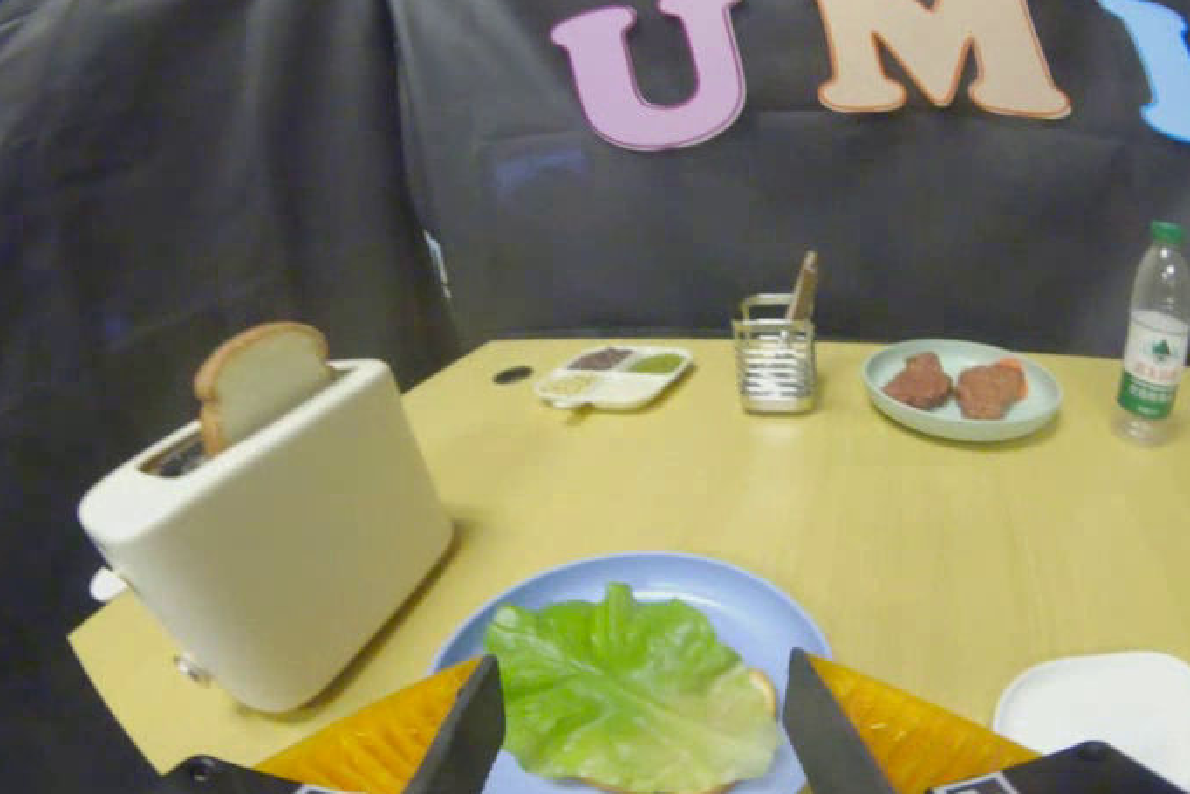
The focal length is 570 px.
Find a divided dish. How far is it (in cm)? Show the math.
Location: (616, 377)
Opposite edges: (540, 378), (681, 378)
Span in pixels = 681 − 540 = 141 px
Real span ≈ 17.5 cm
Depth = focal length × real span ÷ span in pixels = 570 × 17.5 ÷ 141 = 70.7 cm
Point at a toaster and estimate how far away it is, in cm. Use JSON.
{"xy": [280, 529], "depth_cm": 25.7}
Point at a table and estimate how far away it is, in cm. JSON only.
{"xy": [1091, 547], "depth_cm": 31.2}
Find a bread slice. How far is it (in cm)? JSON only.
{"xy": [763, 686], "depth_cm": 24.9}
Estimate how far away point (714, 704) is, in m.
0.24
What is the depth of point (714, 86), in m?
0.68
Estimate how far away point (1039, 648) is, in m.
0.25
